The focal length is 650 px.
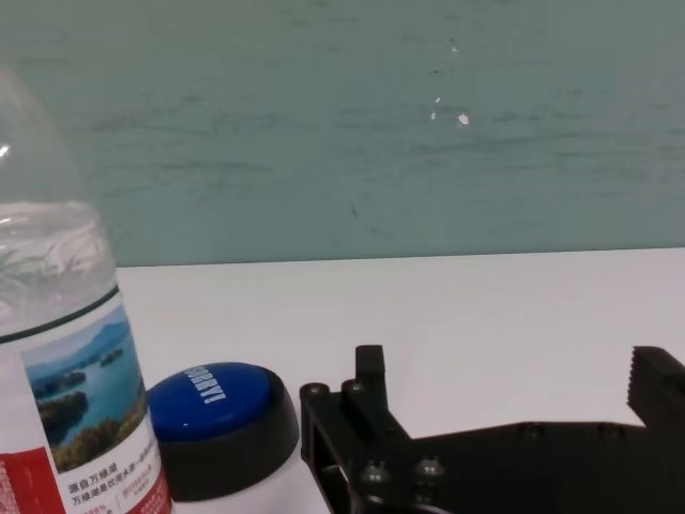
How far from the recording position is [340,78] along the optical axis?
0.583 m

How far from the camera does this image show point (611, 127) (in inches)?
21.93

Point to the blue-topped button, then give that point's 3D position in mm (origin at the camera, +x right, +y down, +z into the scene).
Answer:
[221,411], at (-62, 69, 307)

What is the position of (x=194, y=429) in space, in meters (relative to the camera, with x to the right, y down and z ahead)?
(-0.073, 0.076, 0.300)

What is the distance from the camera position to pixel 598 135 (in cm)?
56.1

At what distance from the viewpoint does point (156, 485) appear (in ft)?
0.741

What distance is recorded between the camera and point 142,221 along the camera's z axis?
67.0 cm

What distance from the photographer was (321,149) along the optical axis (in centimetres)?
60.9

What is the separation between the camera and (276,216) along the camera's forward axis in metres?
0.641

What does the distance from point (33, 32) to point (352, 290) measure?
39.3 cm

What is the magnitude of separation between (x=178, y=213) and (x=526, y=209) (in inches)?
13.47

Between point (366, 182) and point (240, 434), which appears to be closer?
point (240, 434)

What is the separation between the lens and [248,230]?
0.652 metres

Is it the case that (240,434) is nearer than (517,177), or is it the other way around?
(240,434)

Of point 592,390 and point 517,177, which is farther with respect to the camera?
point 517,177

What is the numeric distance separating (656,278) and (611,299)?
0.057 metres

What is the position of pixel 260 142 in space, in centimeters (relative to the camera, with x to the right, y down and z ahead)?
(-8.7, -11.7, 61.7)

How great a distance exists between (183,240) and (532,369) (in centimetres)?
40.2
